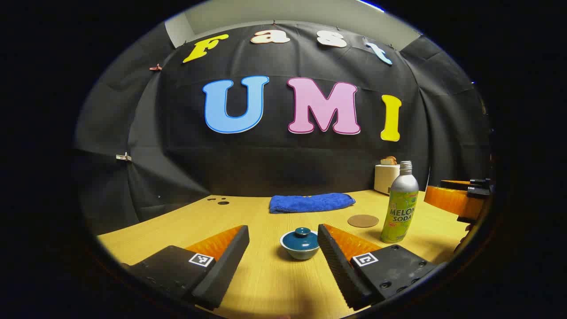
| pixel (164, 200) camera depth | 577 mm |
| pixel (348, 218) z-depth | 376 mm |
| pixel (239, 221) / pixel (181, 139) distance | 562 mm |
| range pixel (164, 200) to pixel (343, 99) | 1147 mm |
